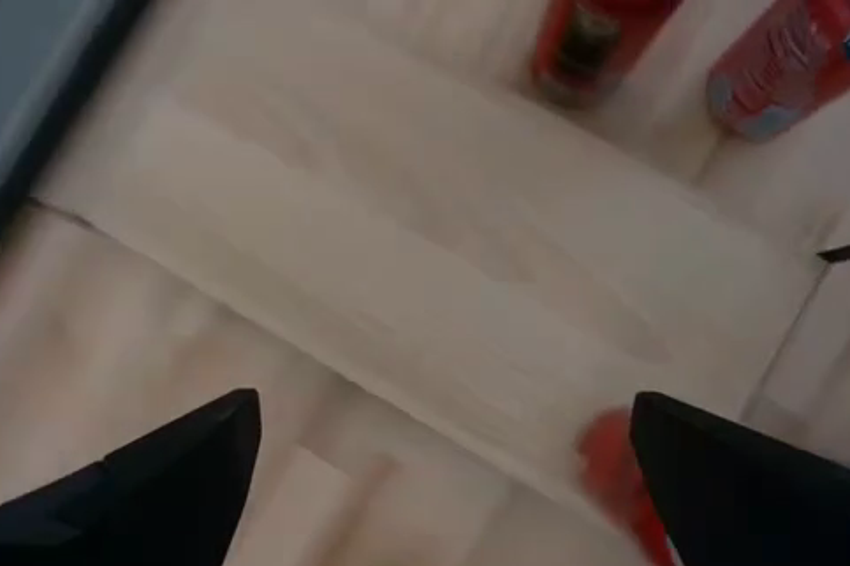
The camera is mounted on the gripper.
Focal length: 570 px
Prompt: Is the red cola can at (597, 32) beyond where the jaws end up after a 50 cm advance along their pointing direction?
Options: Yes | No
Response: No

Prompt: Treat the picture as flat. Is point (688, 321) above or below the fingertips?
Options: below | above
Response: above

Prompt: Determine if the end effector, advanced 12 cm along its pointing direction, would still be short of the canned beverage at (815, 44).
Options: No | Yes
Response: Yes

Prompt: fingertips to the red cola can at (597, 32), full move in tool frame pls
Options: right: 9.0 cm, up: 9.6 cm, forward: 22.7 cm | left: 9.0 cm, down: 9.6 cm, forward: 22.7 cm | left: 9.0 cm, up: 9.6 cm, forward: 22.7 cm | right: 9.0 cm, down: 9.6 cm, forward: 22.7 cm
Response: right: 9.0 cm, up: 9.6 cm, forward: 22.7 cm

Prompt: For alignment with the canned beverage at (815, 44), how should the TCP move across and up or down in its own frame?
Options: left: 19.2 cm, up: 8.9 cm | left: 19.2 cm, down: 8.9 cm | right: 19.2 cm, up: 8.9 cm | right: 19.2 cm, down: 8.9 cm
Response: right: 19.2 cm, up: 8.9 cm

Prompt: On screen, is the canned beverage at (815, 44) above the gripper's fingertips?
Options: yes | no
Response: yes

